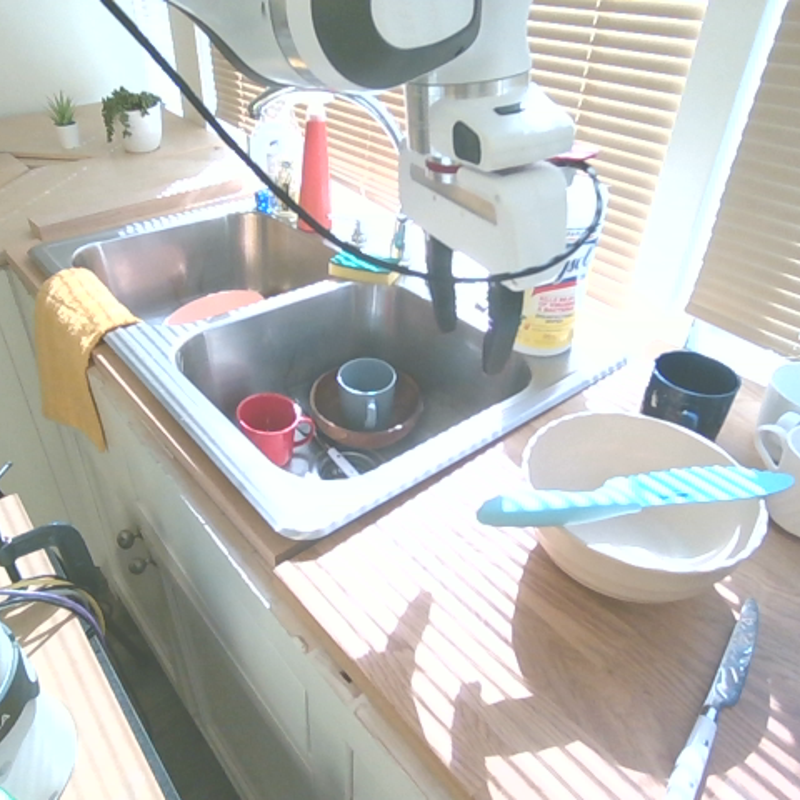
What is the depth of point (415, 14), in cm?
35.2
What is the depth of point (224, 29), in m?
0.424
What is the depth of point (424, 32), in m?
0.359
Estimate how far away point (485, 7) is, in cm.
37.9
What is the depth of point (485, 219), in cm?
45.0
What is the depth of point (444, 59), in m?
0.383
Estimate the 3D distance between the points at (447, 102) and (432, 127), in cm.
1.9
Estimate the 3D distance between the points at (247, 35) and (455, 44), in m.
0.134
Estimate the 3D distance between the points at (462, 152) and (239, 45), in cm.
16.2
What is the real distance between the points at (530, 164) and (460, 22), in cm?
9.5
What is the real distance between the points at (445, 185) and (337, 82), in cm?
14.2
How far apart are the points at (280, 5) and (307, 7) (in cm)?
2.8
